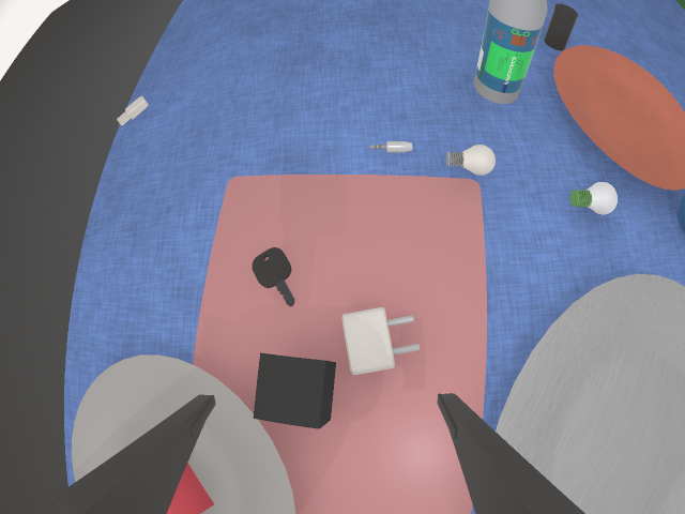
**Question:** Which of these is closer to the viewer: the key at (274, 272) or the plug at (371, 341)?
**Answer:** plug

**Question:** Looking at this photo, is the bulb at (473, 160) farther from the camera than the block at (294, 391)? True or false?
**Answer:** True

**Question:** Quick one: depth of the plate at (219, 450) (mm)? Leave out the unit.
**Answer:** 211

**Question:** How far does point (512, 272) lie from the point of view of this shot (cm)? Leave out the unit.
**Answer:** 23.1

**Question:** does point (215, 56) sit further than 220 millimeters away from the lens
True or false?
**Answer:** True

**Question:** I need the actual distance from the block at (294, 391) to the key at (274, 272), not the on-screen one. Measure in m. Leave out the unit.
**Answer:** 0.095

